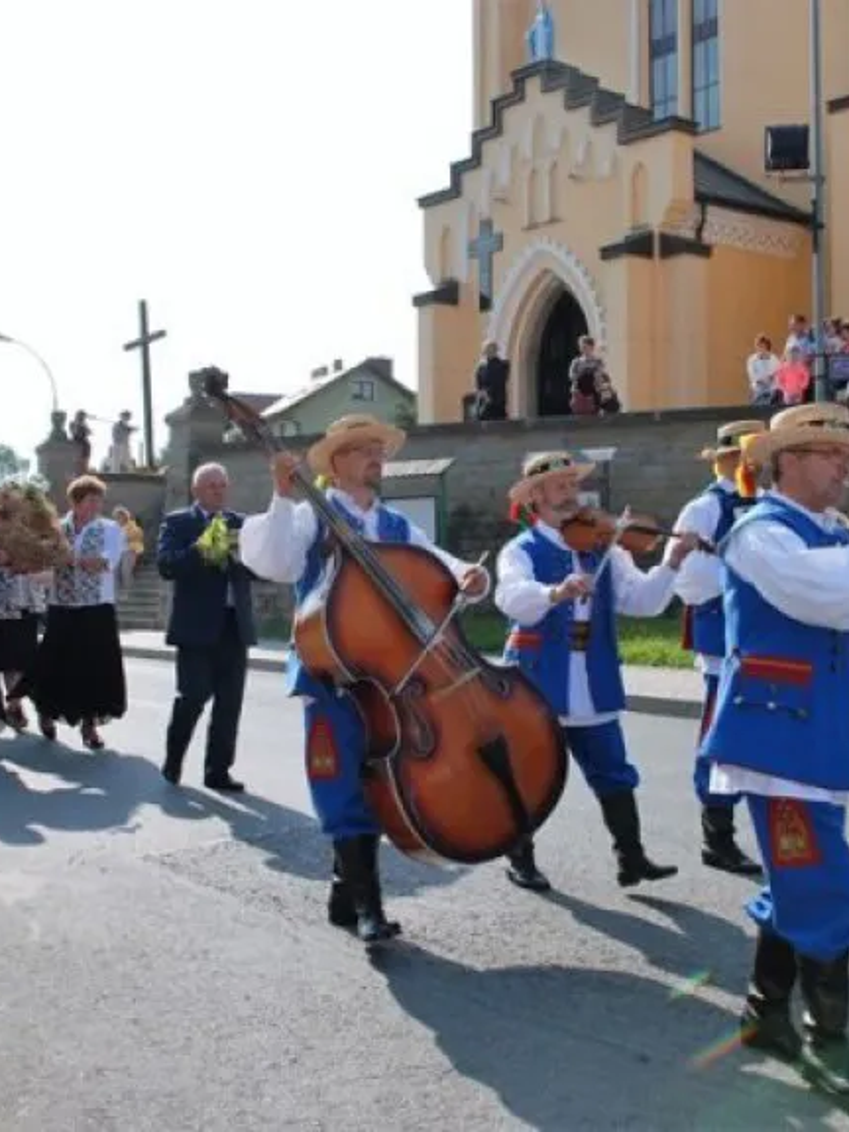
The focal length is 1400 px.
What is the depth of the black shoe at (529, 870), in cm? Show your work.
Opposite edges: (524, 842), (546, 892)
Physical size across the line of sight ≈ 23.8 cm
Size in the image = sqrt((546 - 524)^2 + (892 - 842)^2) = 55 px
Distance = focal length * physical size / size in the image = 1400 * 23.8 / 55 = 605.8 cm
